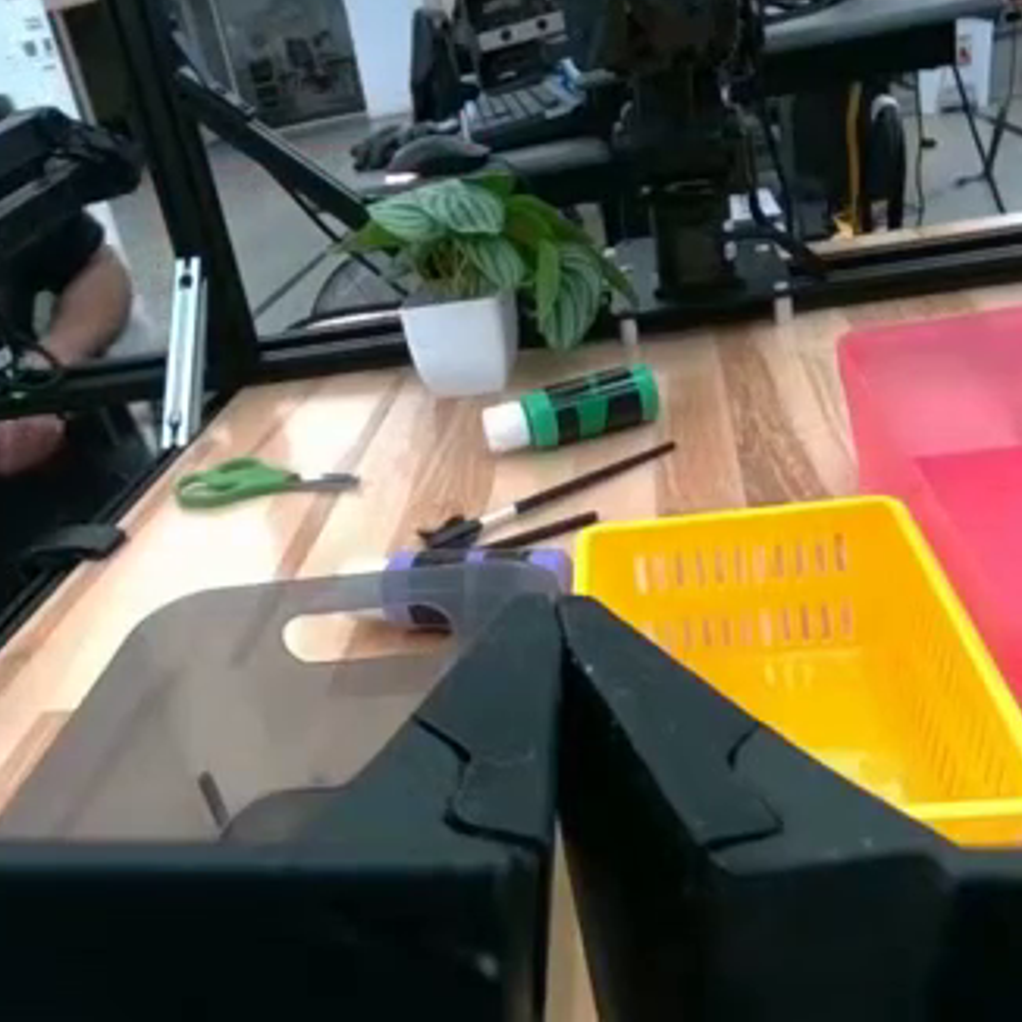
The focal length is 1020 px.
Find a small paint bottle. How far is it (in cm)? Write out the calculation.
Pixel: (594, 405)
Opposite edges: (487, 432), (658, 389)
Size in the image = √((658 − 487)² + (432 − 389)²) = 176 px
Actual size ≈ 10.1 cm
Depth = focal length × actual size ÷ size in the image = 1020 × 10.1 ÷ 176 = 58.5 cm
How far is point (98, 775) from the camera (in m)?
0.314
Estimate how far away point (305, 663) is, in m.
0.348
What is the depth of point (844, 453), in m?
0.519
